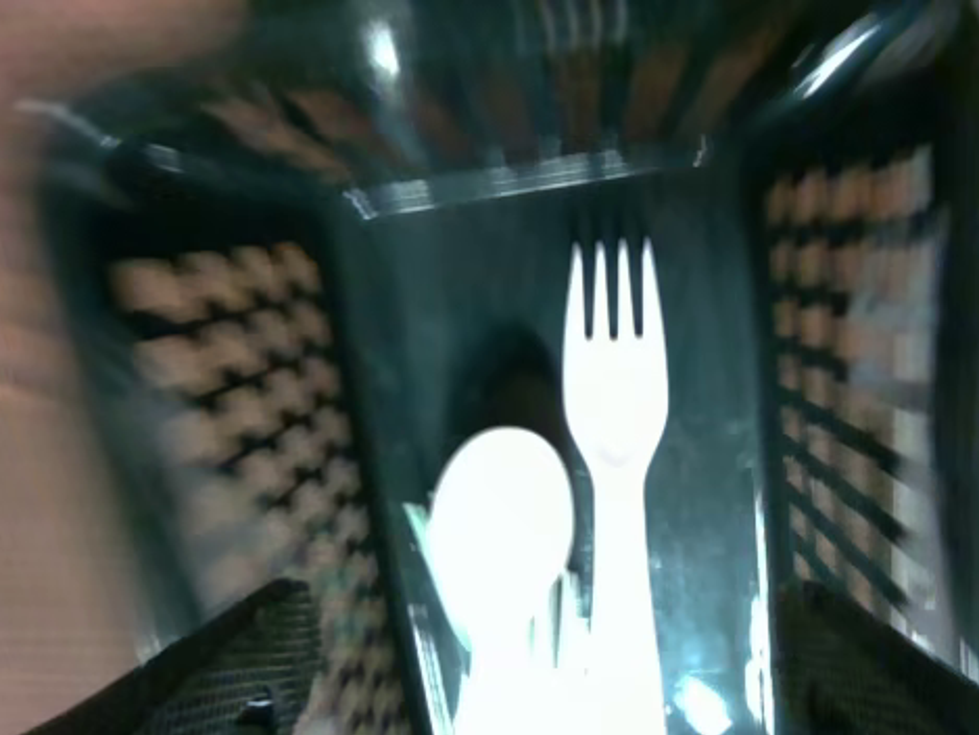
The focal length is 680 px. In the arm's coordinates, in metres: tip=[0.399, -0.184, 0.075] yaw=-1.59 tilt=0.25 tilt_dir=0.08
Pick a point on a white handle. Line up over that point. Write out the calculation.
White handle: at (639, 710)
Where the gripper would land: (543, 446)
Error right in the picture ≈ 0.028 m
Error up in the picture ≈ -0.075 m
Picture right, in the arm's axes = (cos(yaw), sin(yaw)) = (cos(-1.59), sin(-1.59)) = (-0.019, -1.000)
Picture up, in the arm's axes = (-sin(yaw), cos(yaw)) = (1.000, -0.019)
Move = error right × picture right + error up × picture up = 0.028 × (-0.019, -1.000) + (-0.075) × (1.000, -0.019) = (-0.076, -0.027) m
Goal = tip + move = (0.399, -0.184) + (-0.076, -0.027) = (0.323, -0.211) m
Length of the move = √((-0.076)² + (-0.027)²) = 0.081 m
Lined up already (within 0.02 m)? 0.081 ≥ 0.02, so no
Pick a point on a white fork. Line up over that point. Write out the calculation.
White fork: at (614, 368)
Where the gripper would land: (543, 446)
Error right in the picture ≈ 0.018 m
Error up in the picture ≈ 0.020 m
Picture right, in the arm's axes = (cos(yaw), sin(yaw)) = (cos(-1.59), sin(-1.59)) = (-0.019, -1.000)
Picture up, in the arm's axes = (-sin(yaw), cos(yaw)) = (1.000, -0.019)
Move = error right × picture right + error up × picture up = 0.018 × (-0.019, -1.000) + 0.020 × (1.000, -0.019) = (0.020, -0.018) m
Goal = tip + move = (0.399, -0.184) + (0.020, -0.018) = (0.419, -0.202) m
Length of the move = √(0.020² + (-0.018)²) = 0.027 m
Lined up already (within 0.02 m)? 0.027 ≥ 0.02, so no
